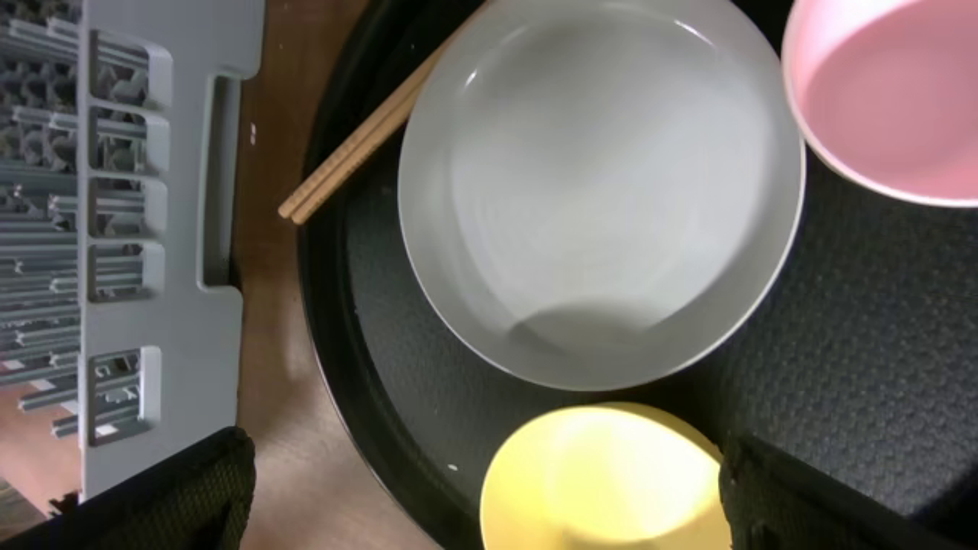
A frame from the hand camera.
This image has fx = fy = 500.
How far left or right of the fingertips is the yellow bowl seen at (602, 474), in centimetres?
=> 5.7 cm to the right, more or less.
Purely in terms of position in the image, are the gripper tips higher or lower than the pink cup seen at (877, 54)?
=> In the image, the gripper tips appear lower than the pink cup seen at (877, 54).
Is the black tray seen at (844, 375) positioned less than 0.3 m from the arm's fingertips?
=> yes
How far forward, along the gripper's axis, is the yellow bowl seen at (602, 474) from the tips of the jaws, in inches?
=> 4.2 in.
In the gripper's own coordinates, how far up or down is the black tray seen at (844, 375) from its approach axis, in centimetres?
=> The gripper's vertical error to the black tray seen at (844, 375), expressed in its own frame, is 4.6 cm down.
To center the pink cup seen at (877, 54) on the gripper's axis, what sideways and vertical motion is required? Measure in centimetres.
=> Aligning the claw with the pink cup seen at (877, 54) in the gripper frame takes 14.2 cm to the right and 7.0 cm up.
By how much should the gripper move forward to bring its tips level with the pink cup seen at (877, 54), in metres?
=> Roughly 0.125 m ahead of the tips.
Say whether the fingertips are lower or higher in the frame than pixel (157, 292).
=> In the frame, the fingertips appear lower than pixel (157, 292).
